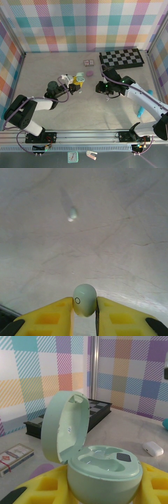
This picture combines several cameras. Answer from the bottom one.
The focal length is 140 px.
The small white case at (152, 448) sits 40.3 cm from the camera.
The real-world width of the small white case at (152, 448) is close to 5.6 cm.
